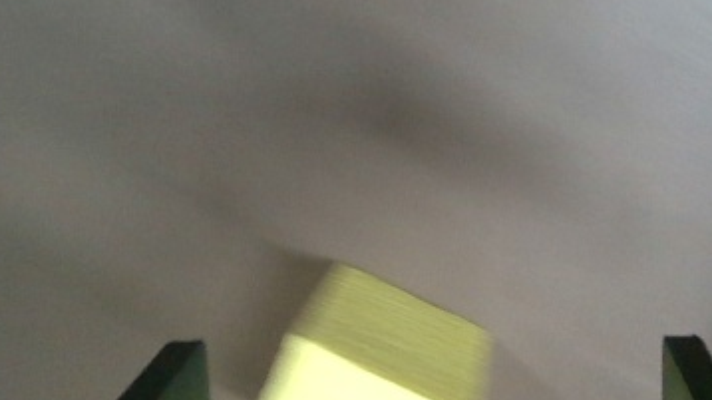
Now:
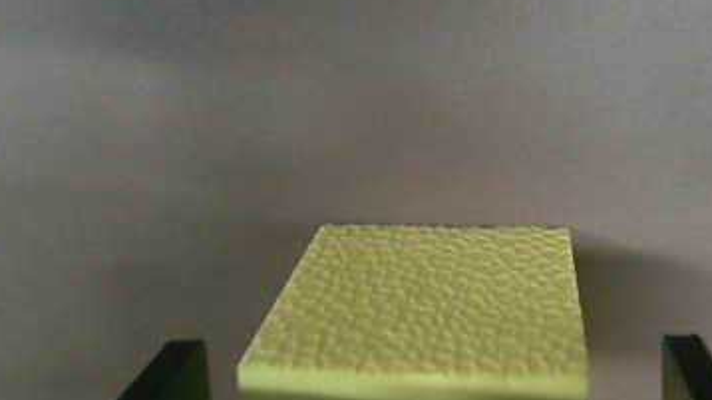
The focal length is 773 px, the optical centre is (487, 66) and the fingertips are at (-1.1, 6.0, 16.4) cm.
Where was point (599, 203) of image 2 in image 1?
[512, 326]
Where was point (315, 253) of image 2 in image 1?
[341, 283]
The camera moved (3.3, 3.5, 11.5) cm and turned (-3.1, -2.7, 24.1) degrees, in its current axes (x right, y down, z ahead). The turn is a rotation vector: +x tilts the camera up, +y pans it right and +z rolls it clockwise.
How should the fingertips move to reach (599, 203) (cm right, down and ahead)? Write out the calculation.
Same point in image 1: (512, 326)
Lens distortion: small
Corrected for the turn = (512, 326) rotated by (3.1, 2.7, -24.1) degrees = (641, 243)
Disparity in x = 641 - 599 = 42 px
Pixels from centre = 641 - 487 = 154 px
Depth = (focal length × move right - pixels from centre × move ahead) / disparity = (773 × 3.3 - 154 × 11.5) / 42 = (2550.9 - 1771) / 42 = 779.9 / 42 = 18.6 cm
Right of the camera = (x - centre x) × depth / focal length = (599 - 487) × 18.6 / 773 = 2.7 cm
Down from the camera = (y - centre y) × depth / focal length = (203 - 66) × 18.6 / 773 = 3.3 cm
From the fingertips = (right, down, depth) - fingertips = (2.7, 3.3, 18.6) - (-1.1, 6.0, 16.4) = (3.8, -2.7, 2.2) cm
If I closed now, would that point be between the fingertips? no
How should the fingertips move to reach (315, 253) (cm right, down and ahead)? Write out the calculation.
Same point in image 1: (341, 283)
Lens distortion: small
Corrected for the turn = (341, 283) rotated by (3.1, 2.7, -24.1) degrees = (470, 271)
Disparity in x = 470 - 315 = 155 px
Pixels from centre = 470 - 487 = -17 px
Depth = (focal length × move right - pixels from centre × move ahead) / disparity = (773 × 3.3 - (-17) × 11.5) / 155 = (2550.9 - (-195.5)) / 155 = 2746.4 / 155 = 17.7 cm
Right of the camera = (x - centre x) × depth / focal length = (315 - 487) × 17.7 / 773 = -3.9 cm
Down from the camera = (y - centre y) × depth / focal length = (253 - 66) × 17.7 / 773 = 4.3 cm
From the fingertips = (right, down, depth) - fingertips = (-3.9, 4.3, 17.7) - (-1.1, 6.0, 16.4) = (-2.8, -1.7, 1.3) cm
If I closed now, would that point be between the fingertips? no
